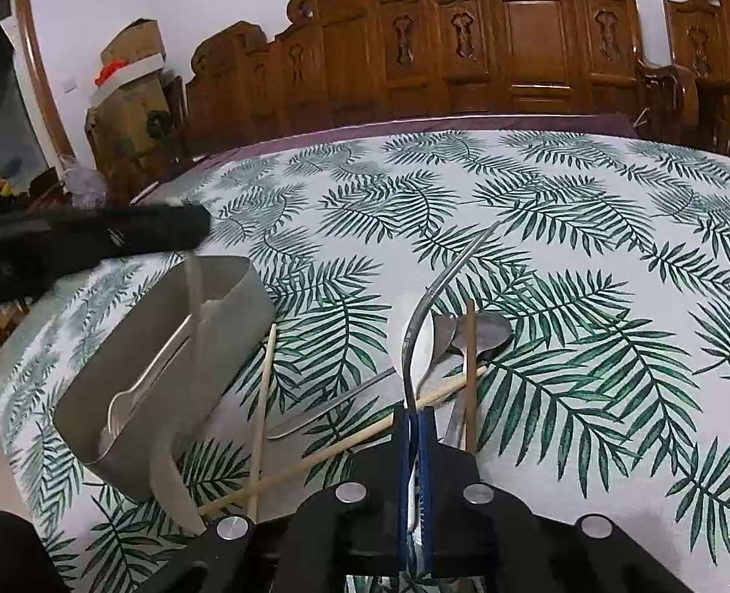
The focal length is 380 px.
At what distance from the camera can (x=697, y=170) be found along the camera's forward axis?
36.4 cm

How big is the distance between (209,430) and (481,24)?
135.0 centimetres

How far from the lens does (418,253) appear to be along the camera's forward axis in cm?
34.2

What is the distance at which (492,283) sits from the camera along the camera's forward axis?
0.284 meters

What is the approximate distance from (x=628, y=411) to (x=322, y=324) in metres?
0.227

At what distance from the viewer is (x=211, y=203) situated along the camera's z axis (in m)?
0.665

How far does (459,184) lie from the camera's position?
1.450 feet

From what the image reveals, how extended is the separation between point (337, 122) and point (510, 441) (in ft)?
4.845

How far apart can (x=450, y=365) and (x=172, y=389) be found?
18.6 centimetres

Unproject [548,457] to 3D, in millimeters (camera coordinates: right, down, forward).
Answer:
(94, 83, 167)

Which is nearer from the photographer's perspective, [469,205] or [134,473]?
[134,473]

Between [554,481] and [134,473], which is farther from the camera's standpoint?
[134,473]

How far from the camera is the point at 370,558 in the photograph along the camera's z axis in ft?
0.205

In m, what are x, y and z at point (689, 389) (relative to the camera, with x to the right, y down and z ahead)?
(0.196, 0.053, 0.161)

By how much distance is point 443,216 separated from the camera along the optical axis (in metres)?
0.385

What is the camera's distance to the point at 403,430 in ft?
0.346

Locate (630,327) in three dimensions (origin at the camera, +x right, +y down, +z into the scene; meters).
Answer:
(0.180, 0.018, 0.212)

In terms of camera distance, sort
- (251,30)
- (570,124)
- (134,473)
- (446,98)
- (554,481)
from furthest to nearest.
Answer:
(251,30)
(446,98)
(570,124)
(134,473)
(554,481)

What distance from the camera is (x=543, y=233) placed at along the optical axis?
319 millimetres

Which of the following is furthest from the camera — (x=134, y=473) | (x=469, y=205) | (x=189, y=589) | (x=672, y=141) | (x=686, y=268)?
(x=672, y=141)

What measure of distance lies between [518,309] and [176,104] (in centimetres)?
226.8

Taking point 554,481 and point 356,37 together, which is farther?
point 356,37

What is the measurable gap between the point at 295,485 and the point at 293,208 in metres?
0.398
